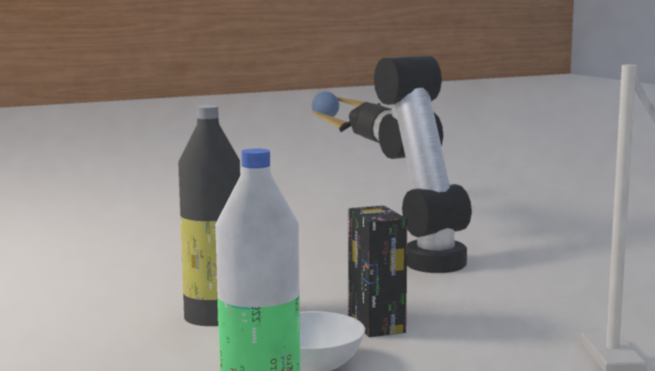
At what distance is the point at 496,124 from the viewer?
130.02 inches

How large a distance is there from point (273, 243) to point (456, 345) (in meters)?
0.426

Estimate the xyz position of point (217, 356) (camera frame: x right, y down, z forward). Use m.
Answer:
(-0.145, 0.225, 1.291)

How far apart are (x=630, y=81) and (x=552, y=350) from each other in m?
0.370

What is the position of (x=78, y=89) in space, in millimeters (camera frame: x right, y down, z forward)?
(-999, -386, 3929)

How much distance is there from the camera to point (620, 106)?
1.210 meters

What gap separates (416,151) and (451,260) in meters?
0.195

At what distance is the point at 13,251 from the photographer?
5.890 ft

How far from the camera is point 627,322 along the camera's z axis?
1410 mm

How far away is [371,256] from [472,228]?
652 mm

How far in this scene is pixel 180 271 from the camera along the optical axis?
1.667 metres

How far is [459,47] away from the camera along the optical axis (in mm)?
4697

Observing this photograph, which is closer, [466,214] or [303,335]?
[303,335]

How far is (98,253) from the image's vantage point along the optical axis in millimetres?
1782

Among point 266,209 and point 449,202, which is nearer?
point 266,209

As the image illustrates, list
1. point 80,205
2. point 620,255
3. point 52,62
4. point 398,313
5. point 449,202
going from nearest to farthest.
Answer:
1. point 620,255
2. point 398,313
3. point 449,202
4. point 80,205
5. point 52,62

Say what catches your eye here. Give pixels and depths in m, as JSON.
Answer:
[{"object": "bottle", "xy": [258, 273], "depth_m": 1.005}]

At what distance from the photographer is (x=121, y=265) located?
1.704 meters
